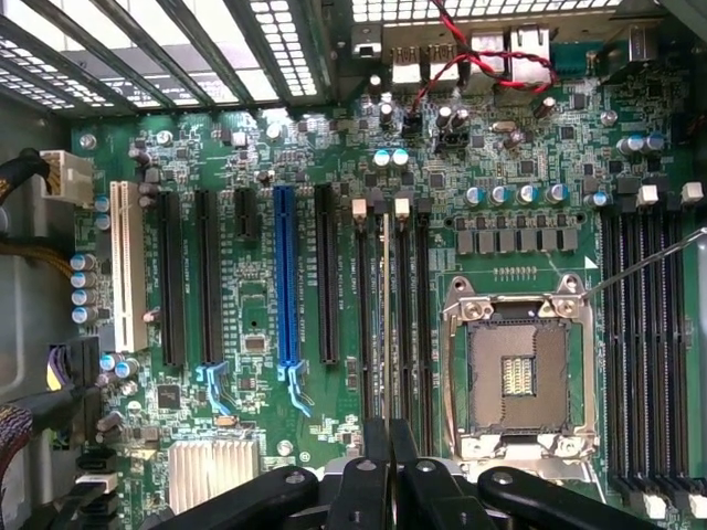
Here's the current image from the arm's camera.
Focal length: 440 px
How far is the spot at pixel (572, 284) located from the CPU socket at pixel (518, 374)? (in mm) Reply in plain English. -> I'd say 54 mm.
Camera-to-CPU socket at pixel (518, 374) range? (in mm) Reply in plain English. -> Estimated at 221 mm.
Tell me how far into the scene the spot at pixel (181, 74) sits, measured from the camera. (in mm) Reply in plain English. -> Looks like 187 mm.
